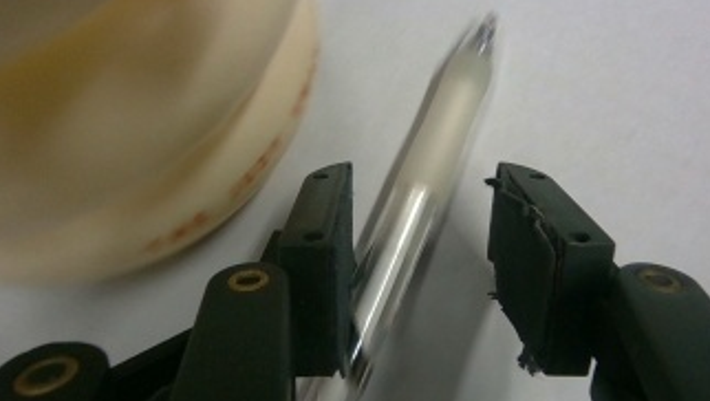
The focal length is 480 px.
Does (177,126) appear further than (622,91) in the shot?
No

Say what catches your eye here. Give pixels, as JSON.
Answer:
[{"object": "clear pen", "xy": [420, 172]}]

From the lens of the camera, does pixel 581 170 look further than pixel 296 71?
Yes

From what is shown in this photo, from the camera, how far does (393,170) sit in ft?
0.381

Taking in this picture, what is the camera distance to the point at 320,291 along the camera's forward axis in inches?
2.81

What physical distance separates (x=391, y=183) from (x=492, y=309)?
37 millimetres

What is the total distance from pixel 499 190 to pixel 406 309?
0.036 metres

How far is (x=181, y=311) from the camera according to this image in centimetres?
10.6

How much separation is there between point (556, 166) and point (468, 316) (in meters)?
0.044

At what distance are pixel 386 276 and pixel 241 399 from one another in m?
0.061

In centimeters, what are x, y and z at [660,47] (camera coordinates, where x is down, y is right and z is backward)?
(-4.3, 8.6, -12.9)

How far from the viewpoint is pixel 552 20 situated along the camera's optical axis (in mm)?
130

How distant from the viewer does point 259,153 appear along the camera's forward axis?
3.58 inches

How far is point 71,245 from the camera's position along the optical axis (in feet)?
0.261

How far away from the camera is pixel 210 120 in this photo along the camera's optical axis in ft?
0.223

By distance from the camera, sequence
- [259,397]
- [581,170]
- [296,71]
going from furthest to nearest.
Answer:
[581,170], [296,71], [259,397]

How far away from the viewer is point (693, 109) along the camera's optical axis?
4.88 inches

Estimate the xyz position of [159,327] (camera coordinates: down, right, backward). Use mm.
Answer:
(27, -42, -105)
